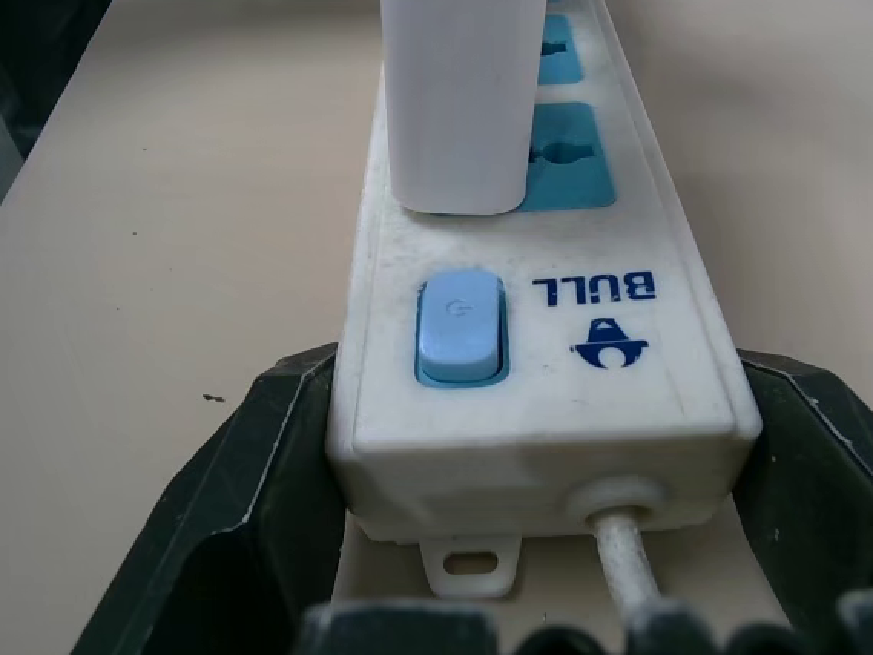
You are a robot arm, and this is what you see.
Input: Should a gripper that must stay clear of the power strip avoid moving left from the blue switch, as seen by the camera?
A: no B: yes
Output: A
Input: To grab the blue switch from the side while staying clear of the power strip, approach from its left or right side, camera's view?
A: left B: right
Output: A
